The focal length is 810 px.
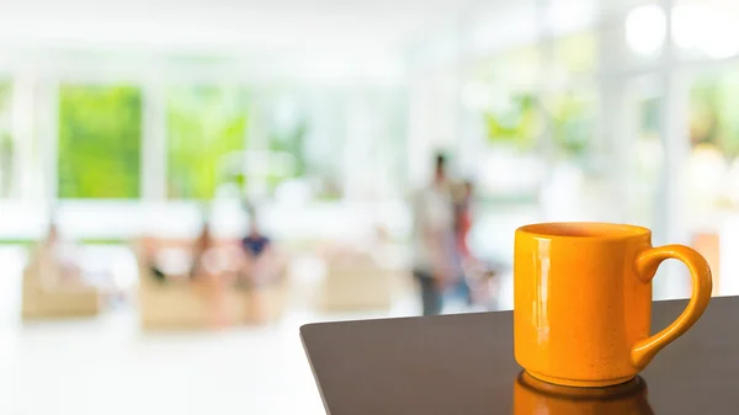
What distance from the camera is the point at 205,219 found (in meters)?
7.01

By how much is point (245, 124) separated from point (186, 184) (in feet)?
3.83

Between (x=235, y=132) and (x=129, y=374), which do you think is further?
(x=235, y=132)

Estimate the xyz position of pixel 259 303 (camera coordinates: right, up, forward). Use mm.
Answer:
(-928, -809, 6777)

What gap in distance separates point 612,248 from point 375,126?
10797 mm

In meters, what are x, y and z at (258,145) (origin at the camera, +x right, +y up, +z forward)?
(-1.58, 0.87, 11.39)

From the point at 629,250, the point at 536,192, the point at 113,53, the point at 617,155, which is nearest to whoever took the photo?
the point at 629,250

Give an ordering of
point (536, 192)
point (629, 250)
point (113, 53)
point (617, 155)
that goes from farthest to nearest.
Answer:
point (113, 53)
point (536, 192)
point (617, 155)
point (629, 250)

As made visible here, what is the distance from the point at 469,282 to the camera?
5570mm

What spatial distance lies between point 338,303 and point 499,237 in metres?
1.55

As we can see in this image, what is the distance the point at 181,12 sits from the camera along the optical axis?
777cm

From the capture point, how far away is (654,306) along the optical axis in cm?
107

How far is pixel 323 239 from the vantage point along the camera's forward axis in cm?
1059

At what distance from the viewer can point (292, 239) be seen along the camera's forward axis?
10797 millimetres

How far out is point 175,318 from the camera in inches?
260

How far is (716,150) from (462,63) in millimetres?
4009

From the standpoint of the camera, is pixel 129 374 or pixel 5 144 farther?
pixel 5 144

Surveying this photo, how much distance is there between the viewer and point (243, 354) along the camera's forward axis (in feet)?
18.7

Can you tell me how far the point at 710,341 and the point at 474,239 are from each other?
258 inches

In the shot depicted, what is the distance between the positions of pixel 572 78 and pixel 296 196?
612 centimetres

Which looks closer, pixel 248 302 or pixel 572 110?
pixel 572 110

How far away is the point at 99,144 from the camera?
36.1 ft

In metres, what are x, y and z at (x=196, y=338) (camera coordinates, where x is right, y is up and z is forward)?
(-1.34, -1.01, 6.25)
